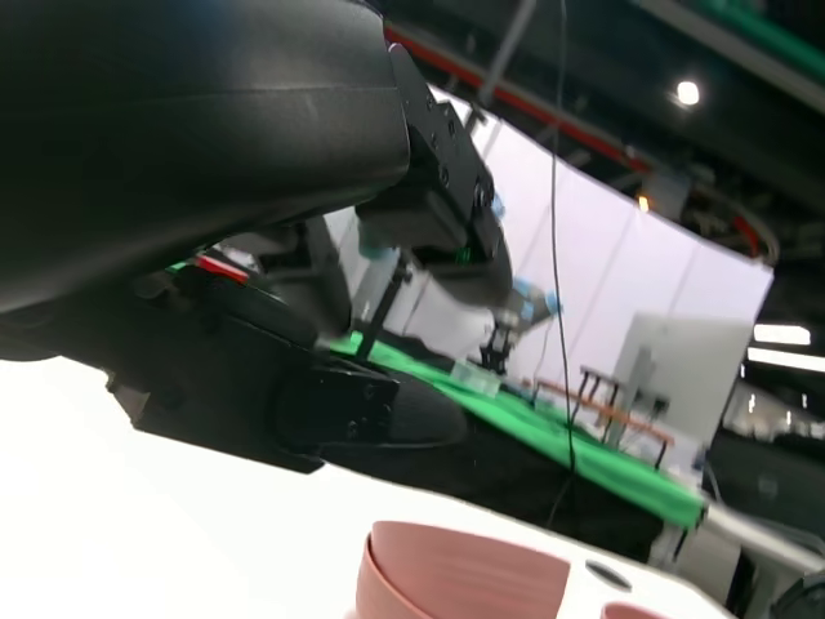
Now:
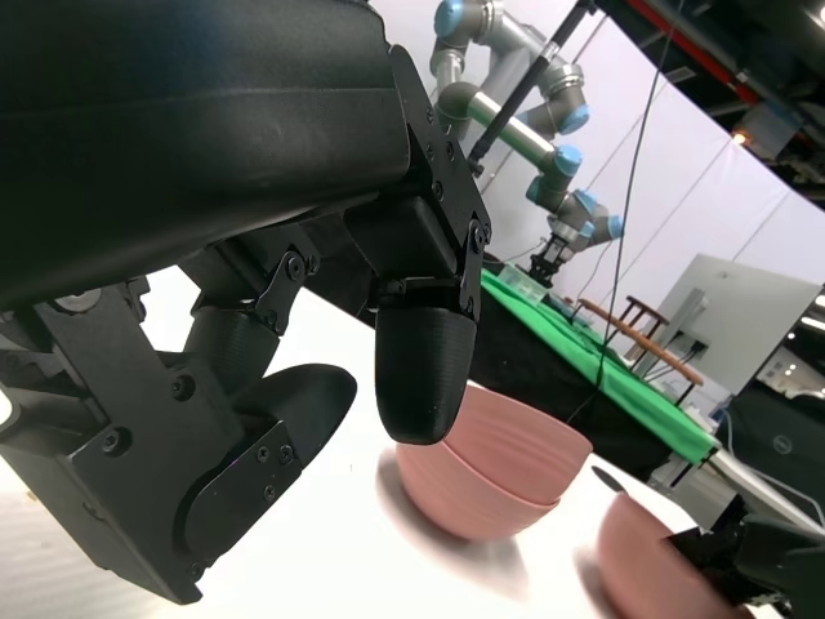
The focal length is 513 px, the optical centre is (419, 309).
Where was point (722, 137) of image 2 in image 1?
[628, 204]
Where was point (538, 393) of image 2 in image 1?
[515, 489]
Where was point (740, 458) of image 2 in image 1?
[732, 505]
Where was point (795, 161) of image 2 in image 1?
[697, 215]
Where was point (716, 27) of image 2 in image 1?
[596, 116]
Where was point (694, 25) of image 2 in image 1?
[577, 116]
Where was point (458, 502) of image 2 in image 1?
out of view
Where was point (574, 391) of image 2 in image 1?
[551, 476]
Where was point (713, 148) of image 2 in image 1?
[623, 216]
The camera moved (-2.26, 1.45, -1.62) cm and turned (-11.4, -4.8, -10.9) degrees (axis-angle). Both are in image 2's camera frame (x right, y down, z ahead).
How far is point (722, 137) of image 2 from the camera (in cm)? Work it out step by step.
In image 1: (628, 204)
Lens distortion: small
With the camera's turn undone = (628, 204) rotated by (11.4, 4.8, 10.9) degrees = (722, 137)
Parallax in x = 722 − 722 = 0 px, too small to triangulate
Estimated depth ≈ 212.1 cm
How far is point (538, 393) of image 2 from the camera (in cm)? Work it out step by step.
In image 1: (515, 489)
Lens distortion: small
With the camera's turn undone = (515, 489) rotated by (11.4, 4.8, 10.9) degrees = (529, 401)
Parallax in x = 529 − 538 = -9 px, too small to triangulate
Estimated depth ≈ 105.4 cm
